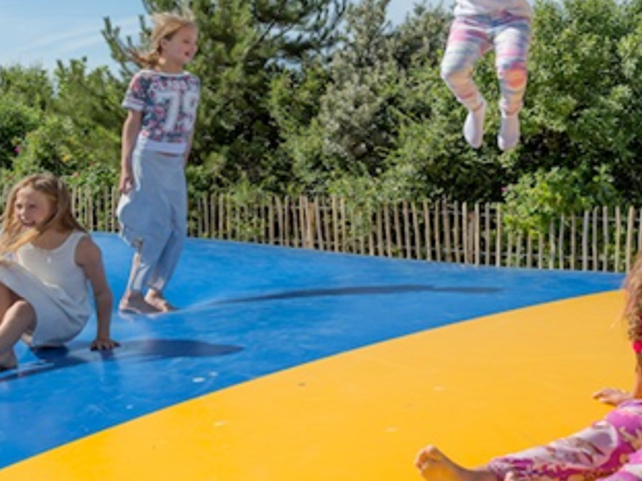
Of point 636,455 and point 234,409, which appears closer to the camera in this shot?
point 636,455

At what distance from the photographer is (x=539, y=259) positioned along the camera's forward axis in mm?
8710

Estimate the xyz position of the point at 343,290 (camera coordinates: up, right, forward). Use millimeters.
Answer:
(-341, 161, 6180)

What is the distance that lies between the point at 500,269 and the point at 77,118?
824 centimetres

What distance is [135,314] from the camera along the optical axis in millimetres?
5546

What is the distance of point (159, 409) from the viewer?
11.4 feet

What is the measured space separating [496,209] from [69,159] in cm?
965

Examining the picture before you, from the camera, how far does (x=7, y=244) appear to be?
444cm

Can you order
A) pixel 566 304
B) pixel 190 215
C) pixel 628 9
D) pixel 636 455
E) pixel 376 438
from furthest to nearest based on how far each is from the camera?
1. pixel 190 215
2. pixel 628 9
3. pixel 566 304
4. pixel 376 438
5. pixel 636 455

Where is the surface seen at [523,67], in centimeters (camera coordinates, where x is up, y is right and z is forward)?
(86, 100, 428)

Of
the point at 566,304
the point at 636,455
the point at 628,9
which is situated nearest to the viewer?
the point at 636,455

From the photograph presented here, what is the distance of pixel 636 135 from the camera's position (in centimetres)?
950

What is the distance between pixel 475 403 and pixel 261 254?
17.9 feet

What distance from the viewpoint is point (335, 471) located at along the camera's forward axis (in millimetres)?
2587

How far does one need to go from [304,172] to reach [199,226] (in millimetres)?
1548

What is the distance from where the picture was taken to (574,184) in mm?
9006

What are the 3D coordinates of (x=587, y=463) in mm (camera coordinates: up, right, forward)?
(-594, 707, 2325)

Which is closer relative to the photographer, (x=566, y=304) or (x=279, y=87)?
(x=566, y=304)

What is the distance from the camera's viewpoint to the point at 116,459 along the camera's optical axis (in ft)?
9.57

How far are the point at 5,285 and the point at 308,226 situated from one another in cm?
618

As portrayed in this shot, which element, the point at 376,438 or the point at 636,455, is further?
the point at 376,438

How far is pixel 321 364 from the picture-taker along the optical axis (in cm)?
394

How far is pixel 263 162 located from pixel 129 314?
24.8ft
